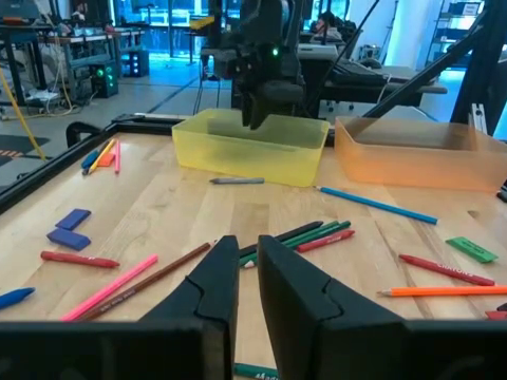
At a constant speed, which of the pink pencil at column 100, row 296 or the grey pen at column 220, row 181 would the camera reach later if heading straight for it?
the grey pen
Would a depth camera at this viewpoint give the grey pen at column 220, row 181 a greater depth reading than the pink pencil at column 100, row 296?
yes
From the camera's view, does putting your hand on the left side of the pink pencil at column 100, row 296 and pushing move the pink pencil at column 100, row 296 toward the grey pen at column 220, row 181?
yes
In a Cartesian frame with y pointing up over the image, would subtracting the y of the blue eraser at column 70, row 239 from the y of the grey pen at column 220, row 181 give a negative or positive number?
positive
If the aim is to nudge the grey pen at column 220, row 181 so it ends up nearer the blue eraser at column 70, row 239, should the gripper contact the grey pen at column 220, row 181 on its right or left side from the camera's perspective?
right
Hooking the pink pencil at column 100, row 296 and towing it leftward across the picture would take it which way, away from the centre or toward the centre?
away from the centre
